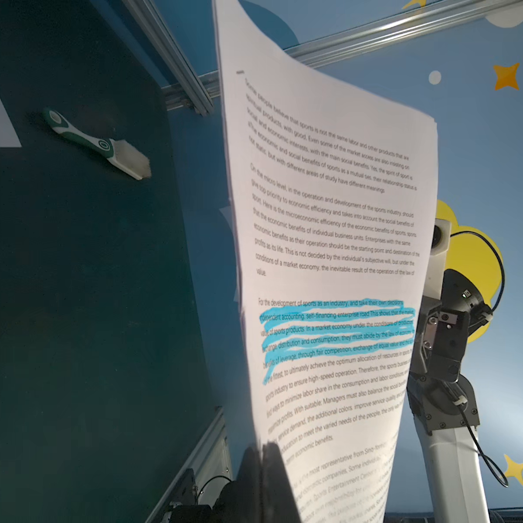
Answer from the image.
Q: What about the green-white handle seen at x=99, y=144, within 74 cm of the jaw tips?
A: yes
